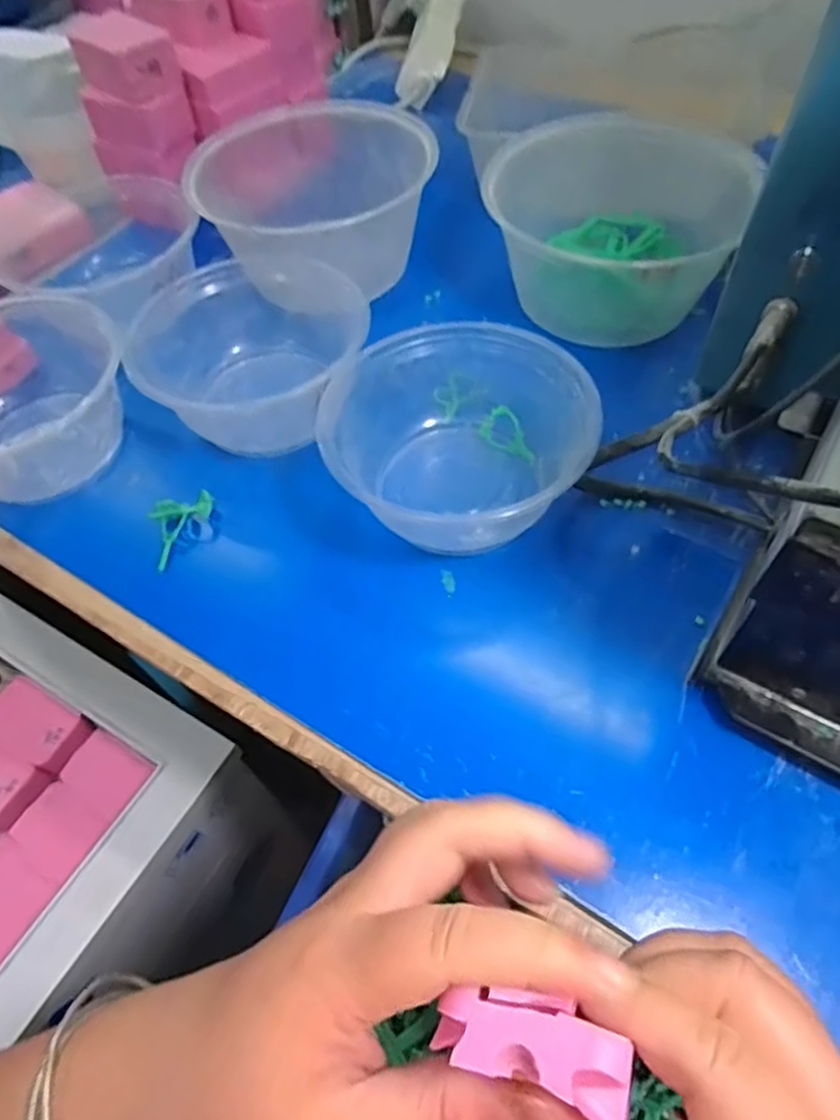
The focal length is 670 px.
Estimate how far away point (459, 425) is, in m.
0.33
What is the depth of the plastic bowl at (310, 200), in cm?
47.7
